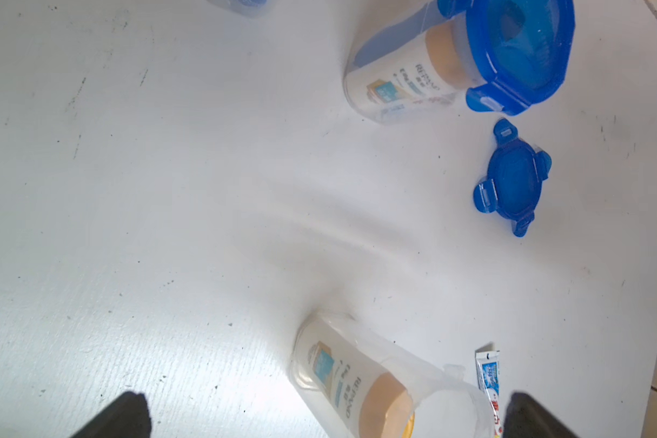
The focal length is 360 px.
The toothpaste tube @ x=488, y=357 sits 37.8 centimeters from the gripper's fingertips.
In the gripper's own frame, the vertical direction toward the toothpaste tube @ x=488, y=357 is down.
